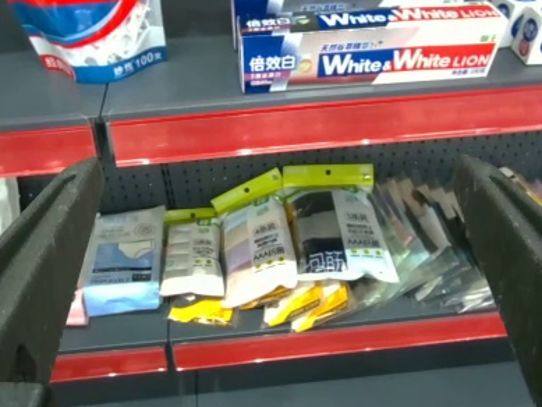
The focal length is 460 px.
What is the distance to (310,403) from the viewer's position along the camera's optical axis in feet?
3.463

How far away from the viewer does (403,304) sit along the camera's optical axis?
2.438ft

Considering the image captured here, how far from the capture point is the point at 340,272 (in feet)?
2.199

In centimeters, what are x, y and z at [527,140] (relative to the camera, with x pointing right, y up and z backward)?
(48.9, 12.2, -90.7)

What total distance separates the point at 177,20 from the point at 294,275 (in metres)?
0.390

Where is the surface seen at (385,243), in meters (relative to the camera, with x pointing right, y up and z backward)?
(0.179, -0.063, -0.744)

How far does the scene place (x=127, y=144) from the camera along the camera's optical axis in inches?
15.11

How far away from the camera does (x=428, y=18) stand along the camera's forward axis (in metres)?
0.382

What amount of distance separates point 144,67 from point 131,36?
3.8 centimetres

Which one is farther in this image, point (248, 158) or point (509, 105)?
point (248, 158)

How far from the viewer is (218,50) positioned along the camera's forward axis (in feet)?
1.547

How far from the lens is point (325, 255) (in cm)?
68.7

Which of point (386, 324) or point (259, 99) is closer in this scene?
point (259, 99)

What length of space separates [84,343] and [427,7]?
0.641 m

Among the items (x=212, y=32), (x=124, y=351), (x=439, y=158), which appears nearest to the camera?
(x=212, y=32)

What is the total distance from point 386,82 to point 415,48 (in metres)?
0.037

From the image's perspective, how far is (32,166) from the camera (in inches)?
15.08

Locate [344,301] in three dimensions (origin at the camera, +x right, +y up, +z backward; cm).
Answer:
(10.7, -14.5, -69.1)

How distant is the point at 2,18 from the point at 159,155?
0.337 meters

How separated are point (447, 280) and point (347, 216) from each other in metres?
0.187

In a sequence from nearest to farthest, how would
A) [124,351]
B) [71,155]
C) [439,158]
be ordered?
[71,155] < [124,351] < [439,158]

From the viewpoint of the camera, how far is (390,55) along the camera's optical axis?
0.395m

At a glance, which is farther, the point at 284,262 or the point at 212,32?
the point at 284,262
